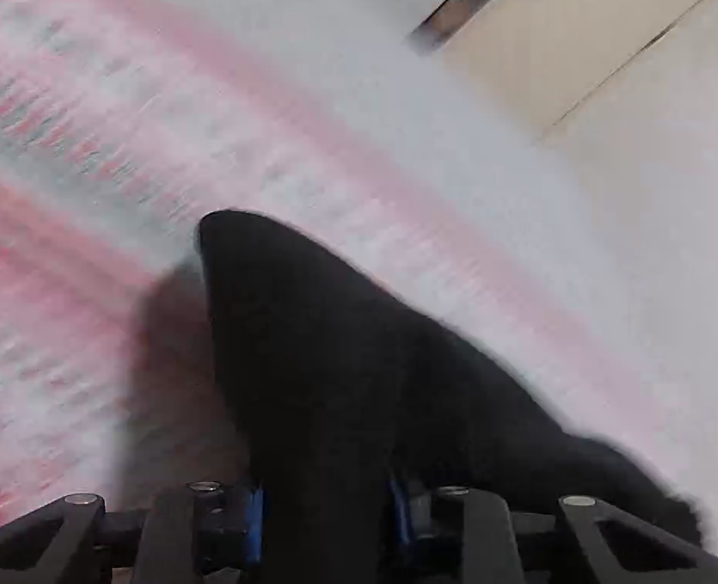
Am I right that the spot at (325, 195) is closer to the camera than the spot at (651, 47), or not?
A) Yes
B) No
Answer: A
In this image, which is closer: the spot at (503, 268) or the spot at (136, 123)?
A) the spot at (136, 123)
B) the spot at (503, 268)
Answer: A
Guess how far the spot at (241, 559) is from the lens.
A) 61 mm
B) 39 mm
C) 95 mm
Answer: C
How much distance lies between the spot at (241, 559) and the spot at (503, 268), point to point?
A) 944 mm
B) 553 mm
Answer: B
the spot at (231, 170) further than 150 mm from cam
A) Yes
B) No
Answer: A
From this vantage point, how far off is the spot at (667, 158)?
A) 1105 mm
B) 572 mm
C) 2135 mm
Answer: C
